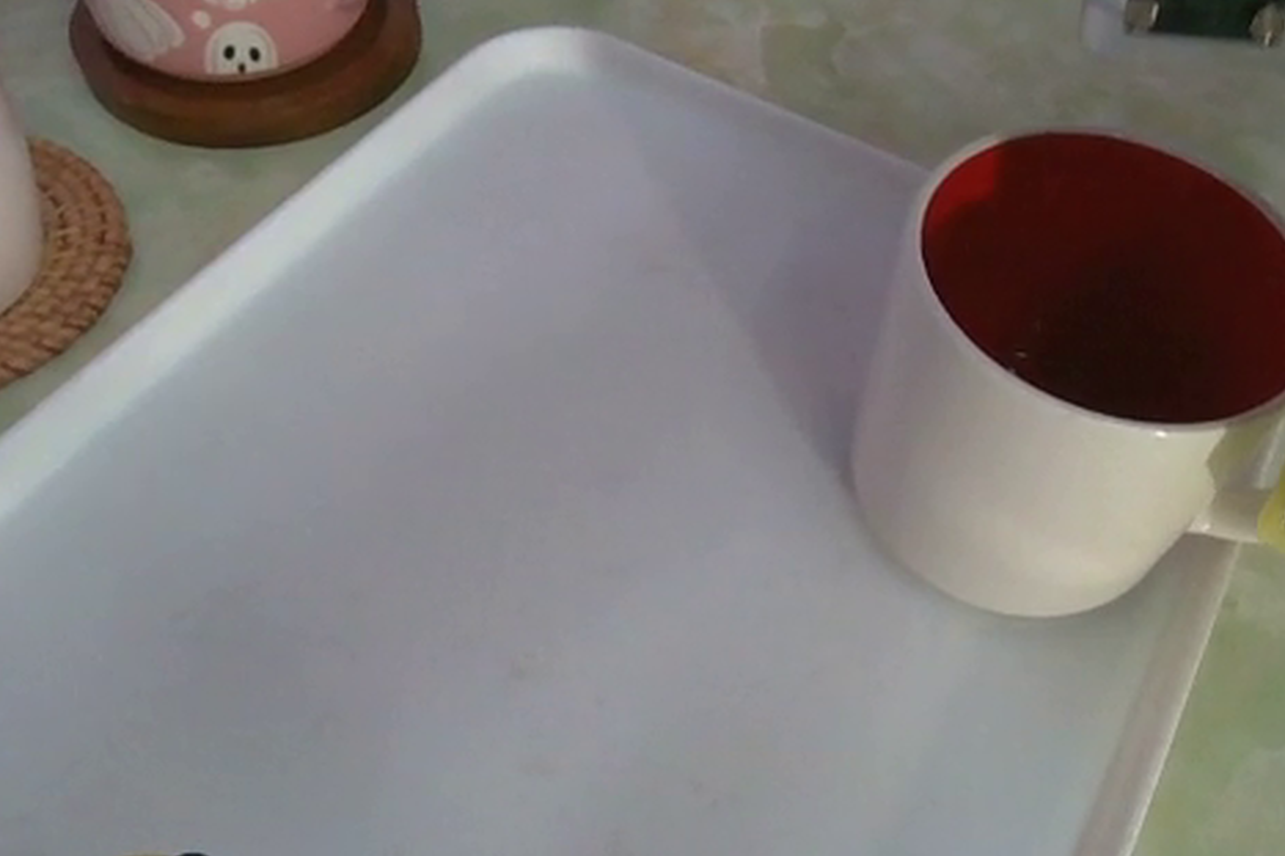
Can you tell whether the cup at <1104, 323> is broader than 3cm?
Yes.
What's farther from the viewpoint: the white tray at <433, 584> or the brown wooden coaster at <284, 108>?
The farther one is the brown wooden coaster.
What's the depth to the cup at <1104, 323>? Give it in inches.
It's 10.4in away.
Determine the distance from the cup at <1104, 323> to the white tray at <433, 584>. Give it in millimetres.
Around 174mm, point to point.
